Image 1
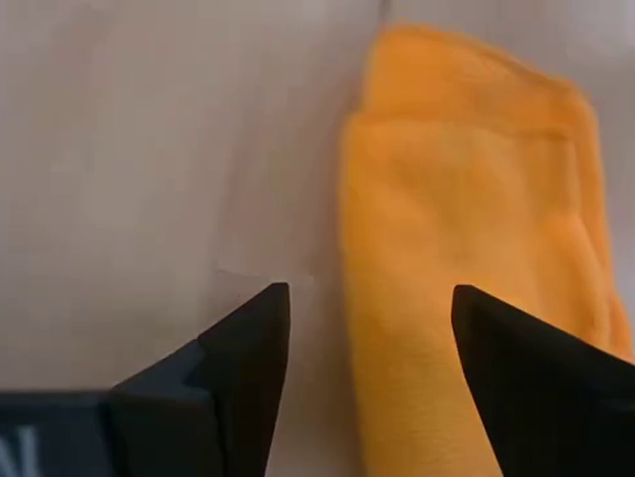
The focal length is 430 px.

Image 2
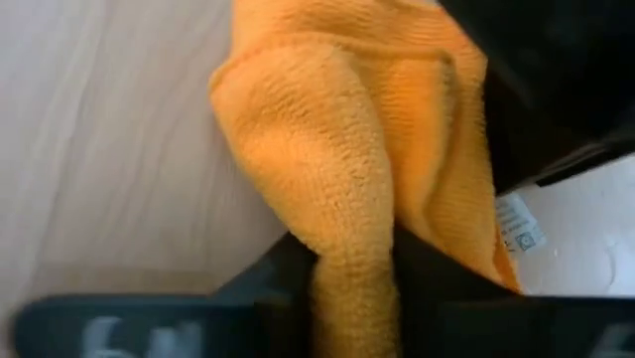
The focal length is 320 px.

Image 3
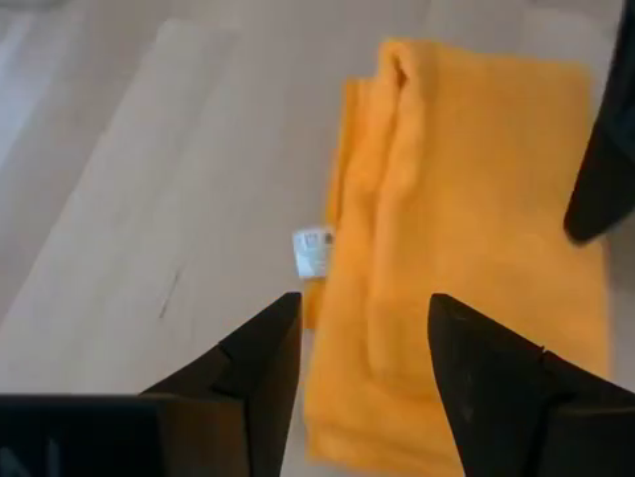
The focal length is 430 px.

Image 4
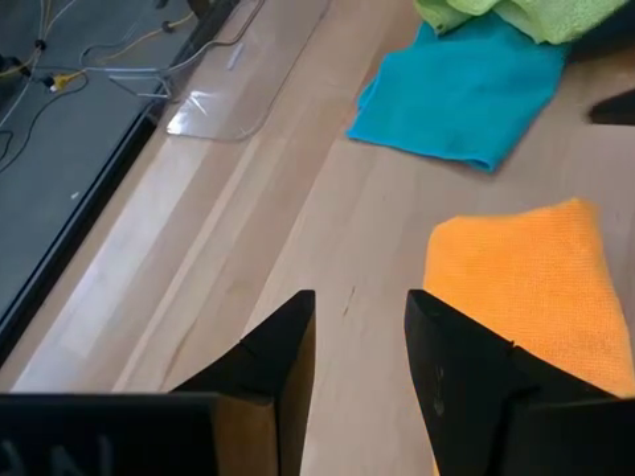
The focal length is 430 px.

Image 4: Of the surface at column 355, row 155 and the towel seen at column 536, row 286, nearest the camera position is the towel seen at column 536, row 286.
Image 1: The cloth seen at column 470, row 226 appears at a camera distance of 15 cm.
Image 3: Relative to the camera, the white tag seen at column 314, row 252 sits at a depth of 18 cm.
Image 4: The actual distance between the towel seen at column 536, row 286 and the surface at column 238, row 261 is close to 23 cm.
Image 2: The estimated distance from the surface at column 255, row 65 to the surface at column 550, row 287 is 12 cm.
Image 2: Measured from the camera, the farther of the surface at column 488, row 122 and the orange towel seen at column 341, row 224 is the surface at column 488, row 122.
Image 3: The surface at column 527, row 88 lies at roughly 18 cm from the camera.
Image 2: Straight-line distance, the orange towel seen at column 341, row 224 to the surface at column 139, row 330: 5 cm.
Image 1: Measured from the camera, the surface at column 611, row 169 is 21 cm away.
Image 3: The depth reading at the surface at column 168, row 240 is 20 cm.
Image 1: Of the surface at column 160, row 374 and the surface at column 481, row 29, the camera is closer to the surface at column 160, row 374.
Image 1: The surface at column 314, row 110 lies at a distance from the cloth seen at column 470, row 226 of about 7 cm.
